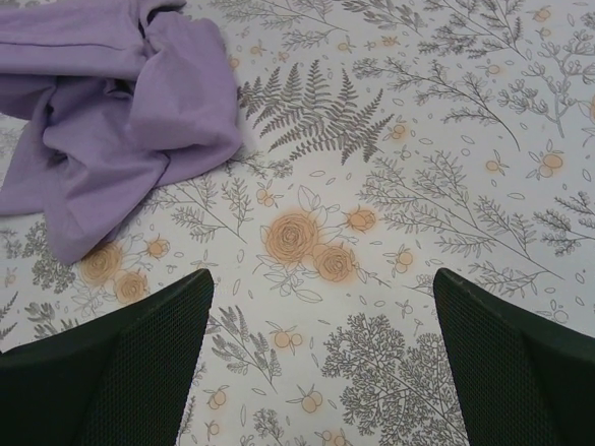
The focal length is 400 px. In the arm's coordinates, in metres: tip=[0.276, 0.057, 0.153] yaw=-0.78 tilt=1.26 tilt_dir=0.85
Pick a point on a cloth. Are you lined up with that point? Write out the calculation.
Cloth: pixel (120, 82)
Spot straight below the gripper: (363, 328)
Gap right in the picture: about -0.194 m
Gap up in the picture: about 0.202 m
Picture right, in the arm's axes = (cos(yaw), sin(yaw)) = (cos(-0.78), sin(-0.78)) = (0.711, -0.703)
Picture up, in the arm's axes = (-sin(yaw), cos(yaw)) = (0.703, 0.711)
Move = gap right * picture right + gap up * picture up = -0.194 * (0.711, -0.703) + 0.202 * (0.703, 0.711) = (0.004, 0.280) m
Target = tip + move = (0.276, 0.057) + (0.004, 0.280) = (0.280, 0.337) m
Length of the move = sqrt(0.004^2 + 0.280^2) = 0.280 m
Lined up (within 0.02 m)? 0.280 >= 0.02, so no
